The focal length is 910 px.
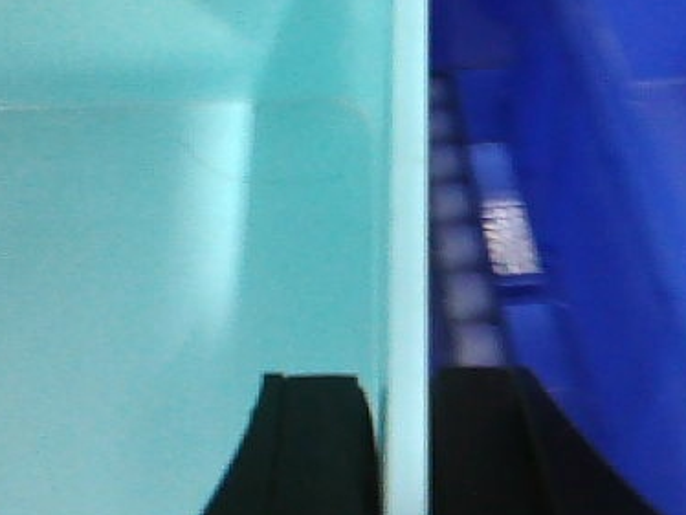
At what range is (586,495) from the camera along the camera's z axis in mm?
88

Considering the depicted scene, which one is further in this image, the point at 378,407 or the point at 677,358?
the point at 677,358

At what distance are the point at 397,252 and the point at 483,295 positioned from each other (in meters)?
0.37

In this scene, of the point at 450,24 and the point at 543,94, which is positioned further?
the point at 450,24

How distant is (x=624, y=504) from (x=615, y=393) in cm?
30.7

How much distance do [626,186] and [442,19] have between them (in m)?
0.26

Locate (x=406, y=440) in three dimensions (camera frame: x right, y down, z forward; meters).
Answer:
(0.007, 0.020, 0.101)

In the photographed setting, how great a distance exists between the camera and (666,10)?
20.66 inches

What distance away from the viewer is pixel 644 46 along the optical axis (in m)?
0.55

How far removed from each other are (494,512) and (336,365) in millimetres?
129

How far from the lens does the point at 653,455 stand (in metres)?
0.34

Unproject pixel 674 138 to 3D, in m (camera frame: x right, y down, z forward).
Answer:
(0.203, -0.073, 0.545)

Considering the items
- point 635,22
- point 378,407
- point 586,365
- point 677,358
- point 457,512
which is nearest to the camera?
point 457,512

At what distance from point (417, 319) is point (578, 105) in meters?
0.26

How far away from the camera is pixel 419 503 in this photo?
3.62 inches

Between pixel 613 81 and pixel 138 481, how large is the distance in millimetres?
233

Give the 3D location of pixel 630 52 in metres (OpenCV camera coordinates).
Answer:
(0.179, -0.128, 0.552)

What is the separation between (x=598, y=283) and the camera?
0.38 m

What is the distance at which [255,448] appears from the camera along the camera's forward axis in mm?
101

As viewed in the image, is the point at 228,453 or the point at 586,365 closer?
the point at 228,453

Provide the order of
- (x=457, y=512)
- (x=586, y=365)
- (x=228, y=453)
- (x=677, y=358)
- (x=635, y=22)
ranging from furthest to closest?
1. (x=635, y=22)
2. (x=586, y=365)
3. (x=677, y=358)
4. (x=228, y=453)
5. (x=457, y=512)

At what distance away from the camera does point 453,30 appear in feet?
1.78

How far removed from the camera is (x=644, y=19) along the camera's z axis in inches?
20.82
